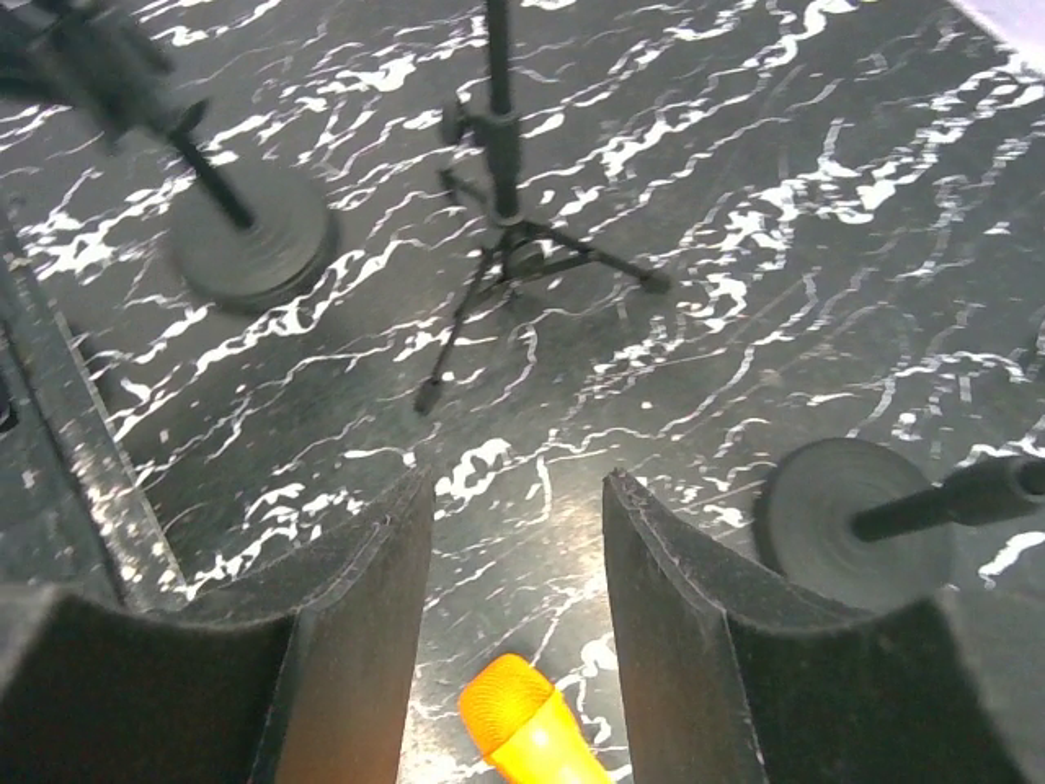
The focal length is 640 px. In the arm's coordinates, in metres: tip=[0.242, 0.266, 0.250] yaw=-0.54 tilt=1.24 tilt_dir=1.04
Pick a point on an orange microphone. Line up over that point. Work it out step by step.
Orange microphone: at (520, 722)
Spot straight below the gripper: (527, 582)
Error right in the image ≈ -0.003 m
Error up in the image ≈ -0.068 m
Image right, in the arm's axes = (cos(yaw), sin(yaw)) = (cos(-0.54), sin(-0.54)) = (0.858, -0.514)
Image up, in the arm's axes = (-sin(yaw), cos(yaw)) = (0.514, 0.858)
Move = error right * image right + error up * image up = -0.003 * (0.858, -0.514) + (-0.068) * (0.514, 0.858) = (-0.038, -0.057) m
Target = tip + move = (0.242, 0.266) + (-0.038, -0.057) = (0.204, 0.209) m
Distance to move = sqrt((-0.038)^2 + (-0.057)^2) = 0.069 m
Lined up to begin with (within 0.02 m)? 0.069 >= 0.02, so no
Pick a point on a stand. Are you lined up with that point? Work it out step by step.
Stand: at (510, 249)
Spot straight below the gripper: (527, 582)
Error right in the image ≈ -0.010 m
Error up in the image ≈ 0.177 m
Image right, in the arm's axes = (cos(yaw), sin(yaw)) = (cos(-0.54), sin(-0.54)) = (0.858, -0.514)
Image up, in the arm's axes = (-sin(yaw), cos(yaw)) = (0.514, 0.858)
Move = error right * image right + error up * image up = -0.010 * (0.858, -0.514) + 0.177 * (0.514, 0.858) = (0.082, 0.157) m
Target = tip + move = (0.242, 0.266) + (0.082, 0.157) = (0.324, 0.423) m
Distance to move = sqrt(0.082^2 + 0.157^2) = 0.177 m
Lined up (within 0.02 m)? 0.177 >= 0.02, so no
